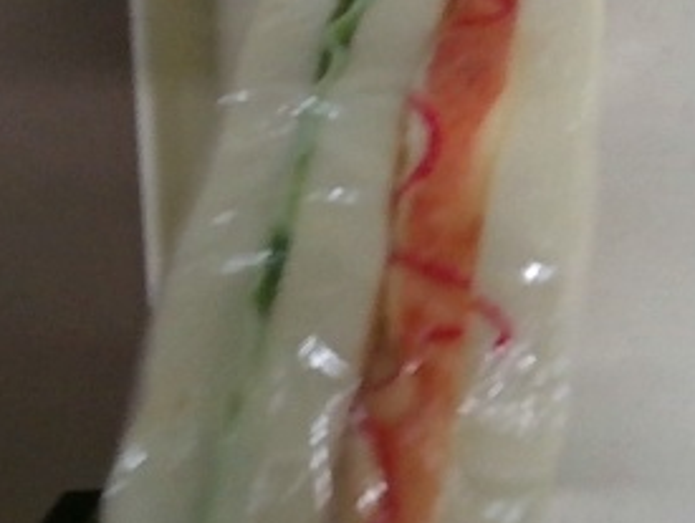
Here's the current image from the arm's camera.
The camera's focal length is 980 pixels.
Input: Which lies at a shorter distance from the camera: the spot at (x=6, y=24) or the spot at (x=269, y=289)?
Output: The spot at (x=269, y=289)
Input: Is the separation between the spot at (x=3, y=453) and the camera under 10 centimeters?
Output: No
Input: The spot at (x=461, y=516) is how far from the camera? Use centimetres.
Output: 10.4 centimeters
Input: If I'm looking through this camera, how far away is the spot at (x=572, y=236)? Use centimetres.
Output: 11.8 centimeters
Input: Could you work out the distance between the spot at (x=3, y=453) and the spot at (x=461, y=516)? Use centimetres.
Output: 15.6 centimeters
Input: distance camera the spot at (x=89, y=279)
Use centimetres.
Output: 21.1 centimeters
